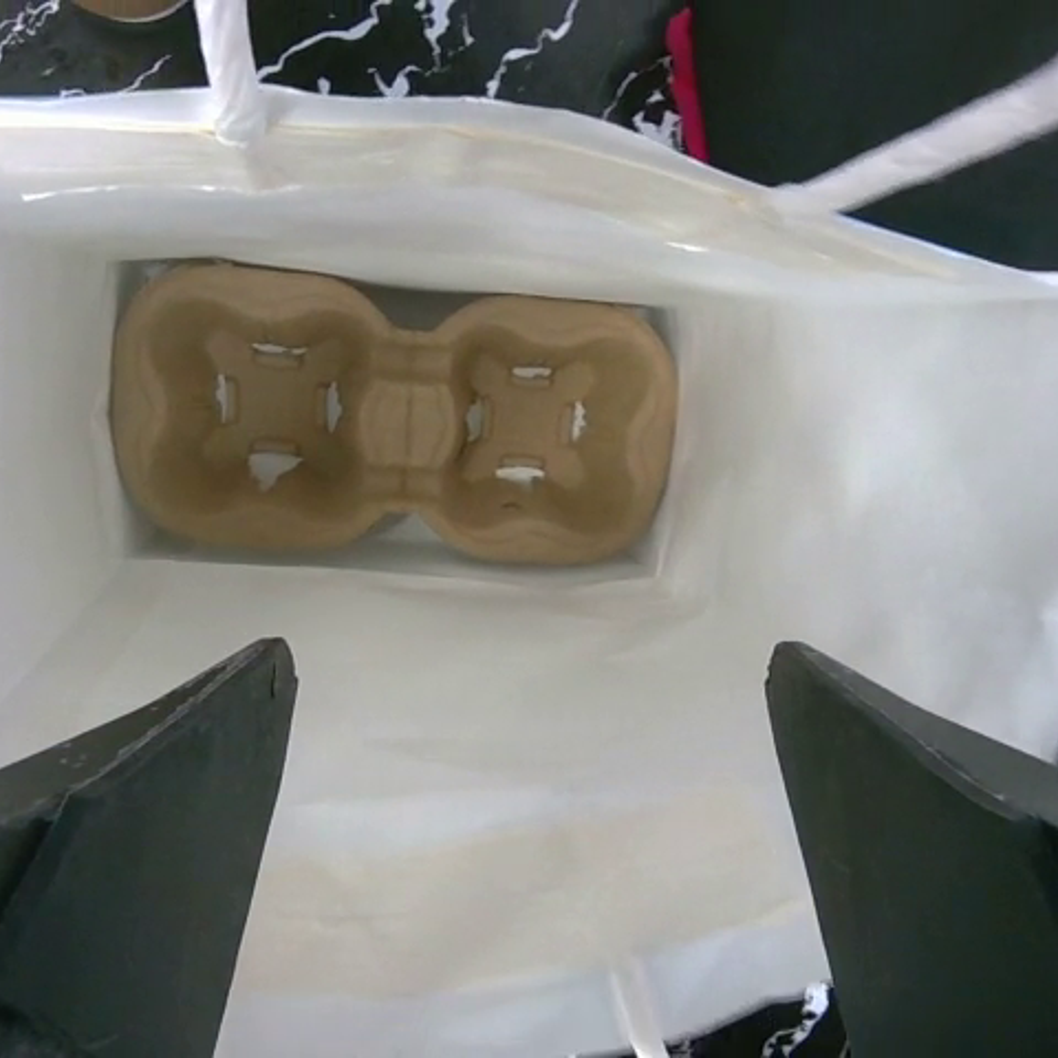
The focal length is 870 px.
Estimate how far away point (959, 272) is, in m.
0.137
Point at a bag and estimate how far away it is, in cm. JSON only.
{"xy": [532, 858], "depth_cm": 18.9}
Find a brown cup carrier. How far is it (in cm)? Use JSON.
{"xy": [281, 419], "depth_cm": 36.8}
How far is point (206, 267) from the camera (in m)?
0.308
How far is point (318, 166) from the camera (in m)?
0.130
